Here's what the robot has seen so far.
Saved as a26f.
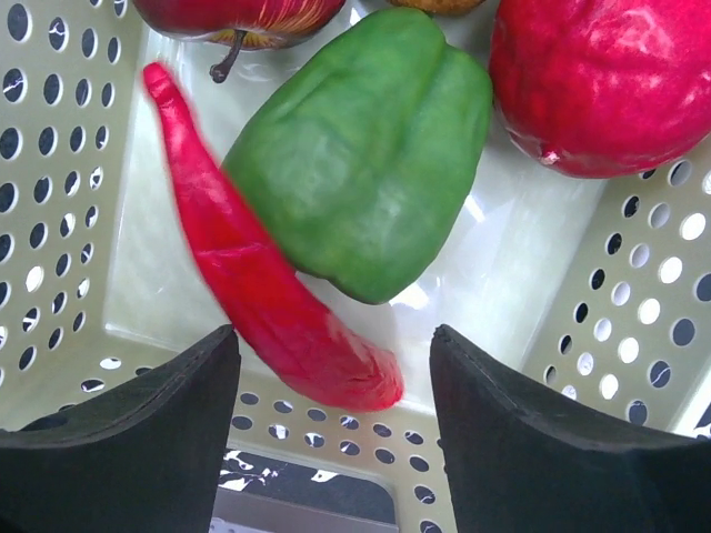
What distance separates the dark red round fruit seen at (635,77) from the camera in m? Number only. 0.124
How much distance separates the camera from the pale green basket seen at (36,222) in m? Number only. 0.143
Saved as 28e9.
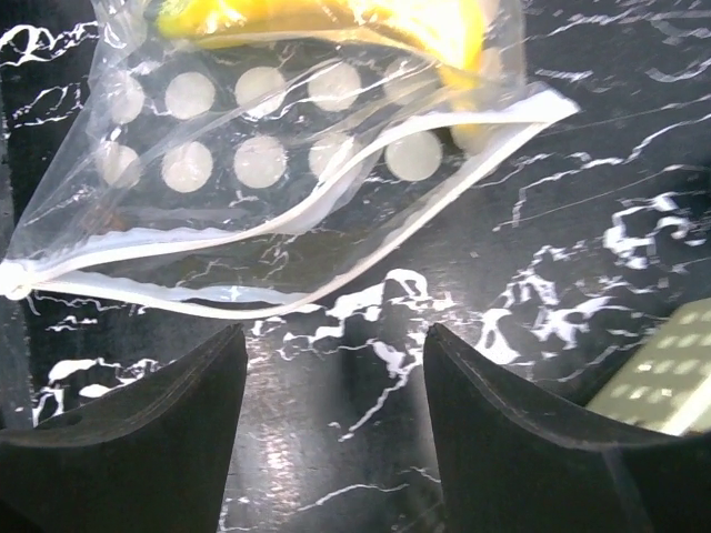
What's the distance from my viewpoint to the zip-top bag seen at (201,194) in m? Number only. 0.260
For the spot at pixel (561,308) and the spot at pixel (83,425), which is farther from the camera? spot at pixel (561,308)
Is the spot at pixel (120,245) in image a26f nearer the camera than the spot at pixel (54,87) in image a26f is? no
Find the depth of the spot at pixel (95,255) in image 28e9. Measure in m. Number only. 0.170
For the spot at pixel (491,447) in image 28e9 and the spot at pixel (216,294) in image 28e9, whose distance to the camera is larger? spot at pixel (216,294) in image 28e9
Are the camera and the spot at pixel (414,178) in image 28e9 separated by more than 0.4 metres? no
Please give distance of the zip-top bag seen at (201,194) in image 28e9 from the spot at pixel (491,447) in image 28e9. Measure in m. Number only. 0.219
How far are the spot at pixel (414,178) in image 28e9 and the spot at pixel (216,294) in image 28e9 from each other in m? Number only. 0.117
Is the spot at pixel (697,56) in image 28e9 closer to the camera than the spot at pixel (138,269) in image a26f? no
